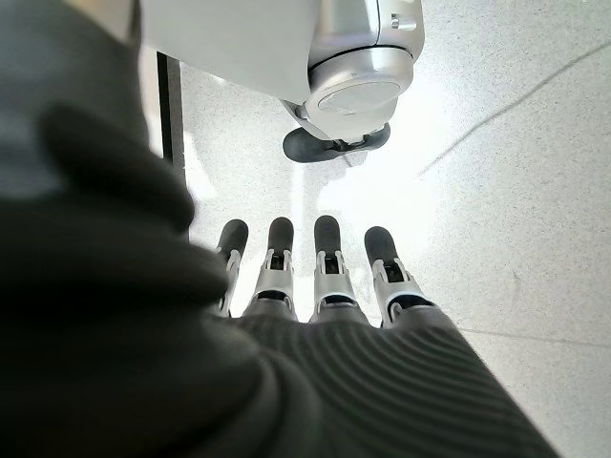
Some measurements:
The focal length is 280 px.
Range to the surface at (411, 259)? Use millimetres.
518
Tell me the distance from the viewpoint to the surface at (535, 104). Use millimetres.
420
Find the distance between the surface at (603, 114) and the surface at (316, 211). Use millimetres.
450
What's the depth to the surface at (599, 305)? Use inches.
17.9
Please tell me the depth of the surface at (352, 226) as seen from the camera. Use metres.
0.536
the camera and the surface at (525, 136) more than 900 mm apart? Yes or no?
No
